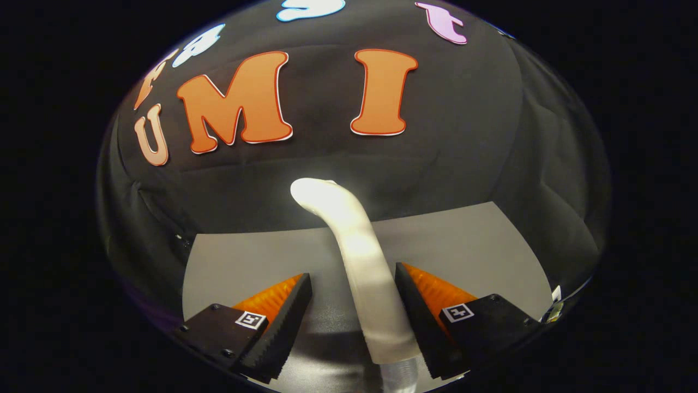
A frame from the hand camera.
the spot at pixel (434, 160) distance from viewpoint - 57 cm
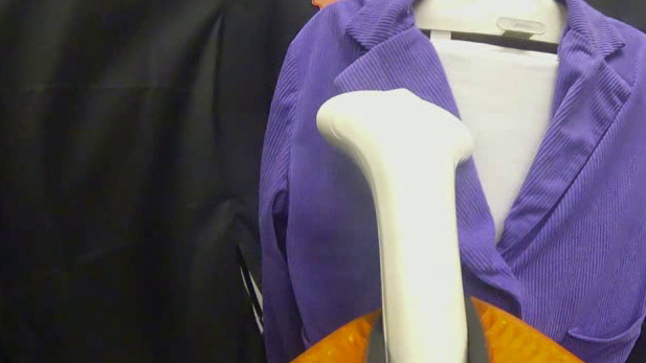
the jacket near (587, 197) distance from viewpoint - 24 cm
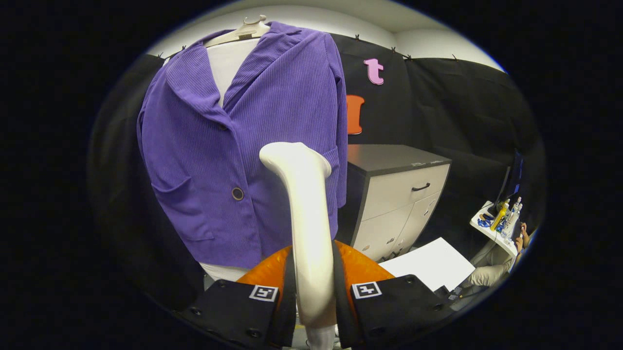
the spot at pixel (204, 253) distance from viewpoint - 27 cm
